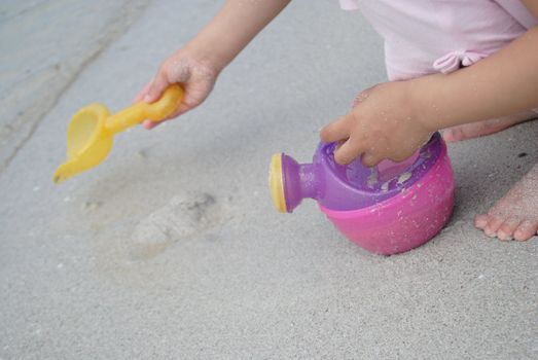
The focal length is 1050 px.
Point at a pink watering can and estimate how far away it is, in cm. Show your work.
Location: (372, 194)
Endpoints: (270, 184), (453, 203)
Size in the image = sqrt((453 - 270)^2 + (203 - 184)^2) = 184 px
Actual size: about 17.3 cm
Depth = focal length * actual size / size in the image = 1050 * 17.3 / 184 = 98.7 cm
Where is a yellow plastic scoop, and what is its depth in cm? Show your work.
Location: (104, 129)
Endpoints: (52, 178), (180, 87)
Size in the image = sqrt((180 - 52)^2 + (178 - 87)^2) = 157 px
Actual size: about 18.2 cm
Depth = focal length * actual size / size in the image = 1050 * 18.2 / 157 = 121.7 cm
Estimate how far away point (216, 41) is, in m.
1.192
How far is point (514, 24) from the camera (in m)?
0.991
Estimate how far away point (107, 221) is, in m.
1.223
